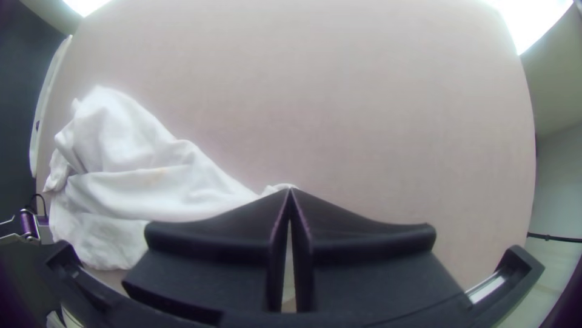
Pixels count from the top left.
- Distance of pixel (379, 205) from the lens, in cm?
- 15.7 cm
- Range to pixel (330, 146), in cm?
- 17.2 cm
- From this vantage point, how far off is pixel (138, 247), in cm?
- 16.0 cm
- Depth reading at pixel (410, 105), in cm?
- 16.9 cm
- Tell me the distance from the camera to pixel (434, 80). [cm]
- 17.0 cm
- I'd like the distance from the camera to pixel (324, 177). [cm]
- 16.8 cm
- Roughly how far is pixel (324, 177) from pixel (434, 80) in the actual scene, in cm?
- 15.1 cm
